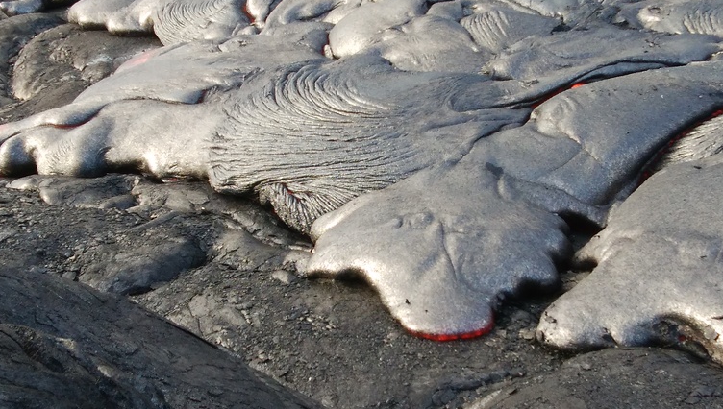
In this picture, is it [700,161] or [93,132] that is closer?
[700,161]

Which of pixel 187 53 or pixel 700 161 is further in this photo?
pixel 187 53

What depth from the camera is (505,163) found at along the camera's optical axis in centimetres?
390

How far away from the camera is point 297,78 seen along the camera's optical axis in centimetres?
474

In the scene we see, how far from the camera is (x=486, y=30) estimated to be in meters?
5.05

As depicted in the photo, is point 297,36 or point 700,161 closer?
point 700,161

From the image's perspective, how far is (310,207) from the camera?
4.05m

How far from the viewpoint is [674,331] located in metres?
2.99

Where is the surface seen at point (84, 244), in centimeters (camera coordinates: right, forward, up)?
(-126, 401, -18)

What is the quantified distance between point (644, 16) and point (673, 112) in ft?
3.91

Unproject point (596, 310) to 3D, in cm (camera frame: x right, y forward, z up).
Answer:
(83, 309, -37)

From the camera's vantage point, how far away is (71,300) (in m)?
2.99

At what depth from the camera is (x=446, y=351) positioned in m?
3.19

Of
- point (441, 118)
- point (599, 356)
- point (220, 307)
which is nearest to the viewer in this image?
point (599, 356)

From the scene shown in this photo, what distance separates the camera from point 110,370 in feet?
7.69

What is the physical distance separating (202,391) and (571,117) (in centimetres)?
223

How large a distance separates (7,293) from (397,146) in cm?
194

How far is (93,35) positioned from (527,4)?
3.22m

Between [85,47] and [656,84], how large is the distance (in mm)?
4093

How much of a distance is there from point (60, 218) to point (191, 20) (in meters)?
2.22

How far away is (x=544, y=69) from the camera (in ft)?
15.0

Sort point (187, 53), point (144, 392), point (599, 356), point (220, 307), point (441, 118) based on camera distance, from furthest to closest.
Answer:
point (187, 53) > point (441, 118) > point (220, 307) > point (599, 356) > point (144, 392)

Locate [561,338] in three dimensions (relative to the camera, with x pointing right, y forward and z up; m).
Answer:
(0.70, 3.09, -0.47)
